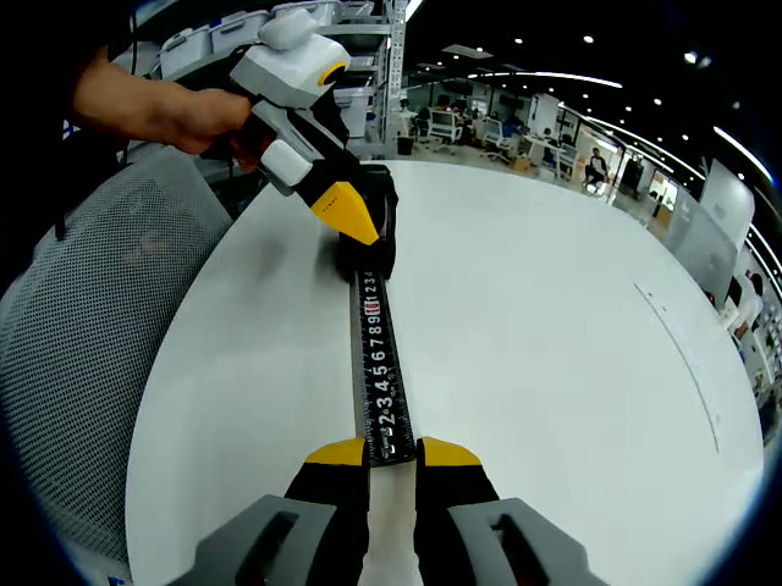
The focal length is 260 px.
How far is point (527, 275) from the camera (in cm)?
23.4
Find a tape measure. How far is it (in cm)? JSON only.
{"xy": [386, 418], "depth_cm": 11.8}
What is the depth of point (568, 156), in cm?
337.8
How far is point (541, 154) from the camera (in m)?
3.516
